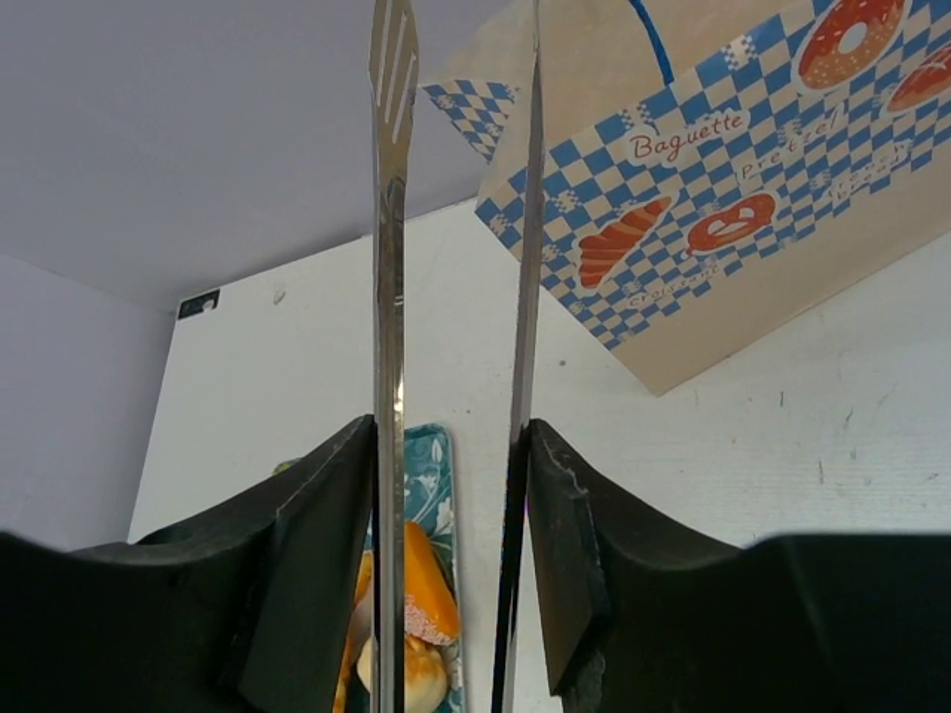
With respect to the fingers, the sugared bun at (x=424, y=684) is located on the left.
The gap from the gripper tips to the bag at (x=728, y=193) is around 0.244 meters.
The along-axis distance from the fingertips to the sugared bun at (x=424, y=684) works out to 0.014 meters.
